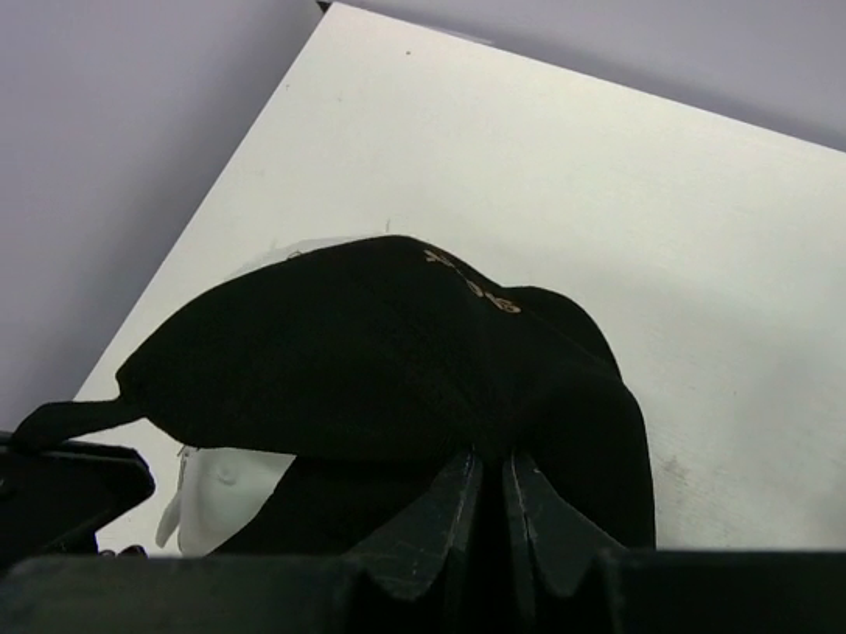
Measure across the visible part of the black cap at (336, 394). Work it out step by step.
True size: about 14.1 cm
Edges: (118, 398), (628, 389)
Size in pixels = sqrt((628 - 118)^2 + (398 - 389)^2) = 510 px
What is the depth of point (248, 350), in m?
0.16
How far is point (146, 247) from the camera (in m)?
0.58
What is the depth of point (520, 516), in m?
0.10
